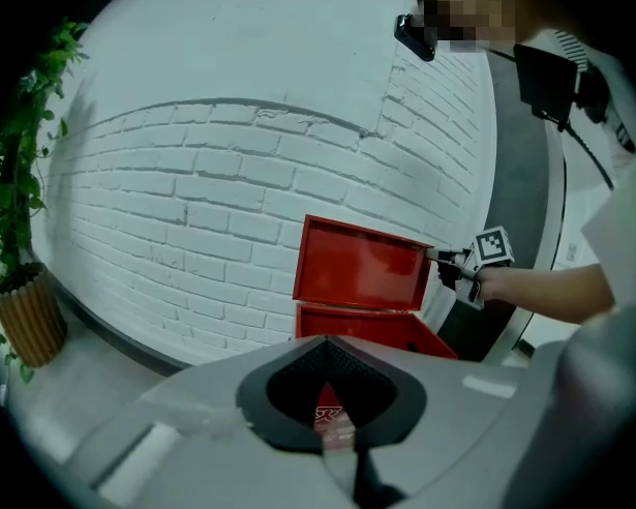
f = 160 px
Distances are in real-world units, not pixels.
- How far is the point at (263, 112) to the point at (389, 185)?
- 33.6 centimetres
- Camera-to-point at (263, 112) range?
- 26.2 centimetres
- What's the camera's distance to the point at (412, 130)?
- 30.0 centimetres
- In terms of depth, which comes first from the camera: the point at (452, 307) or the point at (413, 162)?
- The point at (413, 162)
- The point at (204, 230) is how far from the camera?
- 32.3 centimetres
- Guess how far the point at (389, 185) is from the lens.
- 33.8 centimetres
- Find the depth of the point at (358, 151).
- 31.0 centimetres
